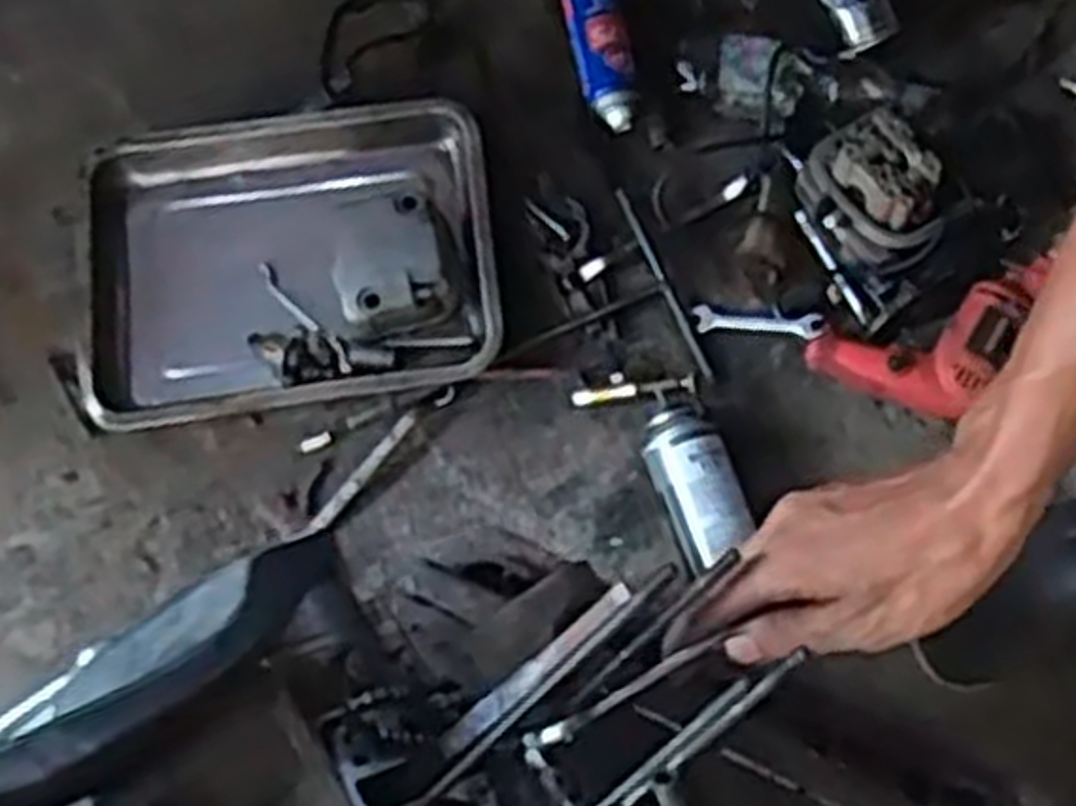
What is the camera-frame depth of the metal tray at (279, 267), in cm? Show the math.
Edges: (52, 355), (501, 291)
Physical span across the view ≈ 40.6 cm
Apparent span = √((501 - 52)² + (355 - 291)²) = 454 px
Focal length ≈ 1330 px
Depth = focal length × physical span / apparent span = 1330 × 40.6 / 454 = 118.9 cm
